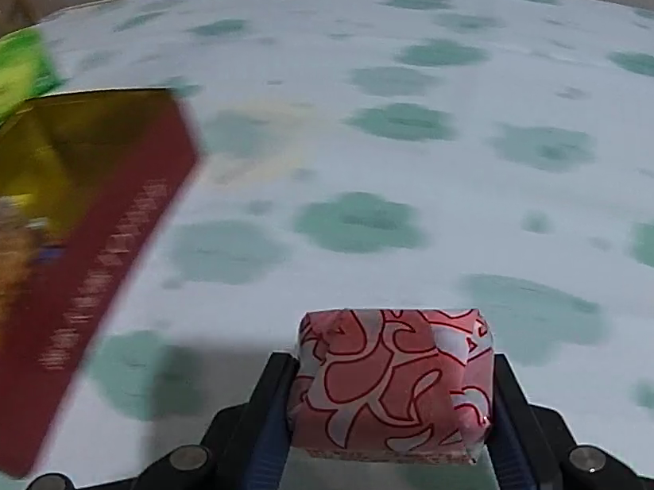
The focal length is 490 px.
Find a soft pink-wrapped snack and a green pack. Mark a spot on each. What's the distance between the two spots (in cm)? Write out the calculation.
Soft pink-wrapped snack: at (388, 383), depth ≈ 10.0 cm
Green pack: at (13, 71), depth ≈ 36.9 cm
Difference across the image ≈ 42.9 cm
Depth difference = 36.9 - 10.0 = 26.9 cm
Distance = sqrt(difference across the image^2 + depth difference^2) = sqrt(42.9^2 + 26.9^2) = 50.6 cm
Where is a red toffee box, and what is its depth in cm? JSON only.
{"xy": [97, 164], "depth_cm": 30.5}
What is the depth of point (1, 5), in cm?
124.7
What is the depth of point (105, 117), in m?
0.297
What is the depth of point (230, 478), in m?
0.071
